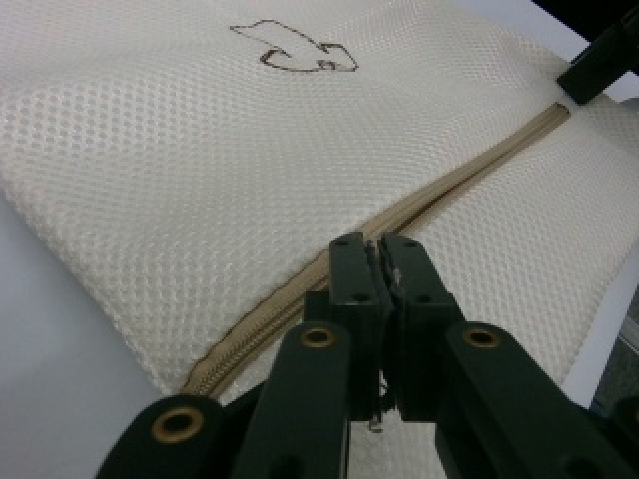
| camera range to point <200, 28> (mm) | 247 |
| point <20, 402> depth (mm) | 128 |
| point <448, 192> observed depth (mm) | 197 |
| front-most of point <428, 36>, point <120, 100> | point <120, 100> |
| depth to point <172, 212> (mm) | 167 |
| range to point <232, 160> (mm) | 192 |
| dist point <120, 100> to point <20, 402> (mm) | 124 |
